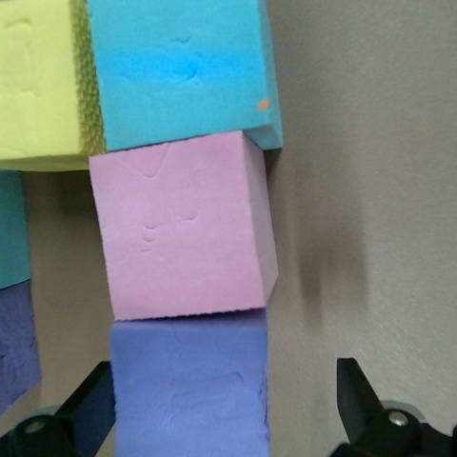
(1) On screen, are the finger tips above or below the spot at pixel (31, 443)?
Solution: Above.
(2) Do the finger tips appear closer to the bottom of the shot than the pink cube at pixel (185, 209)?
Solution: Yes.
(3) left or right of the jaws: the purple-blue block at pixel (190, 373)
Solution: Left.
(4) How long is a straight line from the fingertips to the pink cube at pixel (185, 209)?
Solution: 7.6 centimetres.
